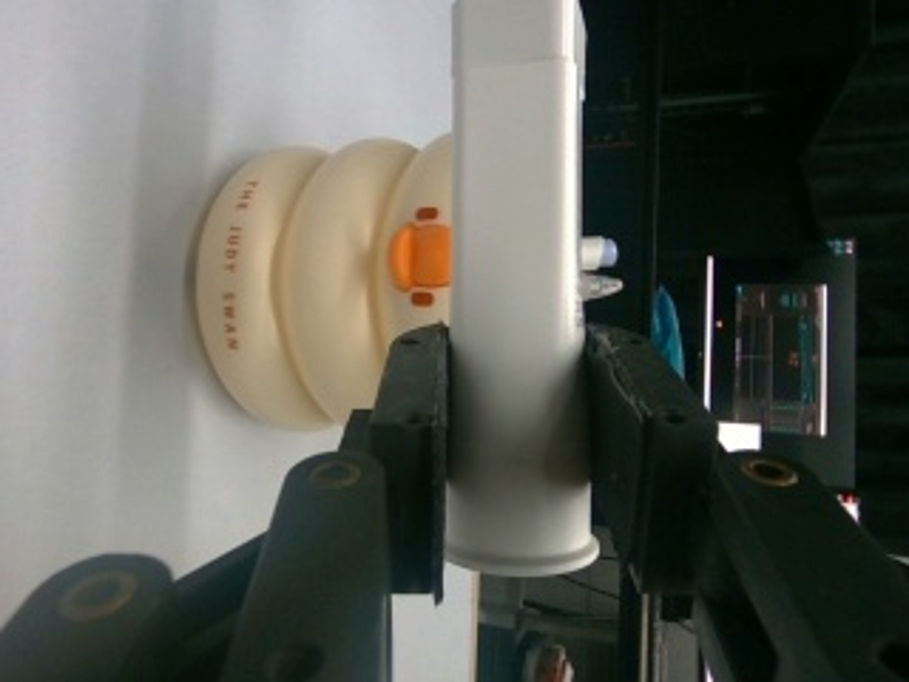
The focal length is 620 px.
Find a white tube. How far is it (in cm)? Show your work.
Location: (518, 527)
Edge pixels: (453, 288), (575, 288)
Apparent span = 575 − 453 = 122 px
Physical span ≈ 1.7 cm
Depth = focal length × physical span / apparent span = 620 × 1.7 / 122 = 8.6 cm
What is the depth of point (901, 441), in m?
2.065
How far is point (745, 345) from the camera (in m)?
1.570
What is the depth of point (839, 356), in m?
1.517
